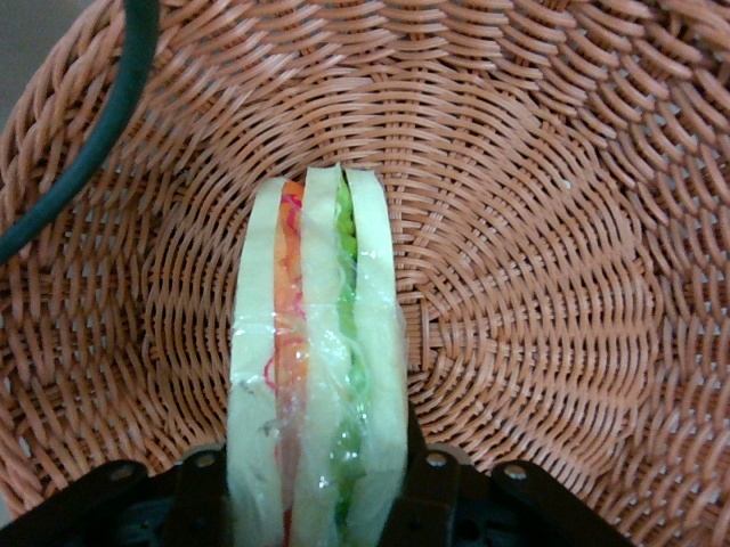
more remote of the spot at pixel (483, 86) and the sandwich at (317, 377)	The spot at pixel (483, 86).
the sandwich at (317, 377) → the spot at pixel (397, 74) length	124 mm.
the spot at pixel (635, 124) distance from lens	156 mm.
